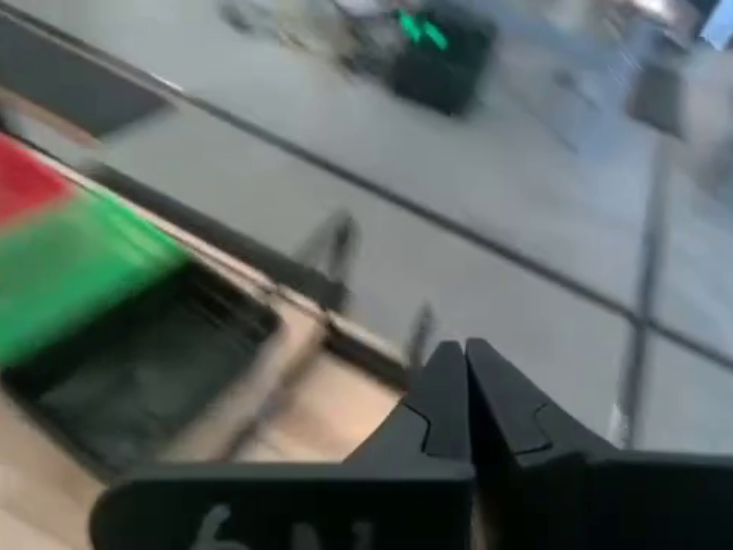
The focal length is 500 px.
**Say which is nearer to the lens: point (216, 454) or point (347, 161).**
point (216, 454)

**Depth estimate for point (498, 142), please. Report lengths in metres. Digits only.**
2.77

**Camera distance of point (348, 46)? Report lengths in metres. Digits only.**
3.21

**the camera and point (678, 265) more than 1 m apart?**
yes

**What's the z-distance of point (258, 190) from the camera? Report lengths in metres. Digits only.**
2.03

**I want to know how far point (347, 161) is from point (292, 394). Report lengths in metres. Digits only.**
1.96

